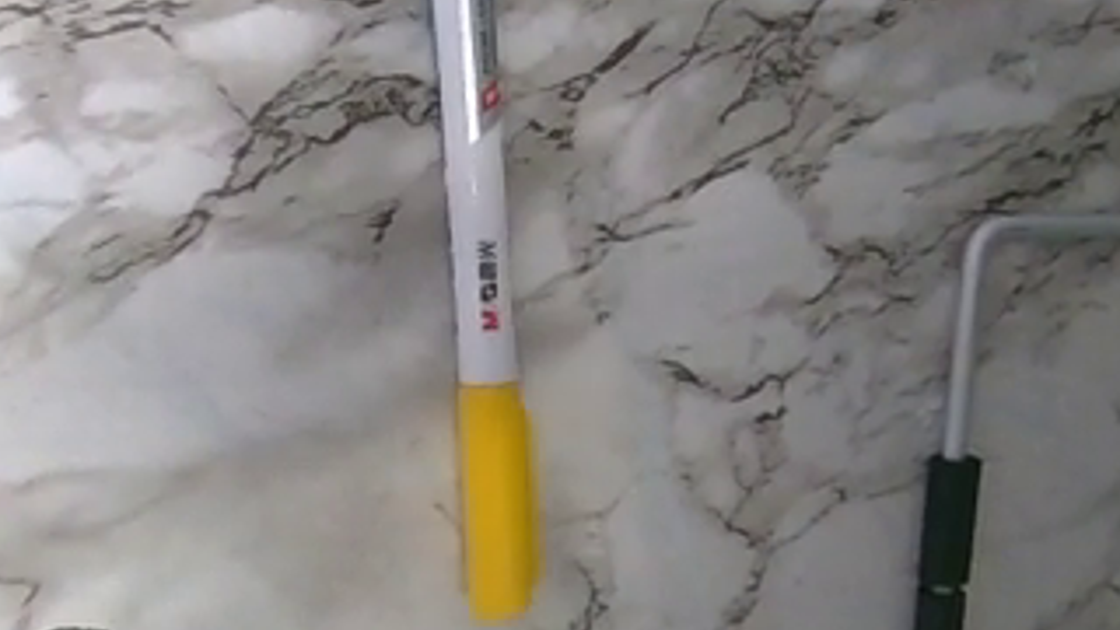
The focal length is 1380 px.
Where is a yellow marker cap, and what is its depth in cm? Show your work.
Position in the image: (491, 421)
Edges: (493, 387), (504, 618)
Apparent size = sqrt((504 - 493)**2 + (618 - 387)**2) = 231 px
True size ~ 4.3 cm
Depth = focal length * true size / apparent size = 1380 * 4.3 / 231 = 25.7 cm
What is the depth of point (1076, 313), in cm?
28.6
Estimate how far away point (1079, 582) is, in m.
0.304
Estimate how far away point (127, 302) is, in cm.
22.0
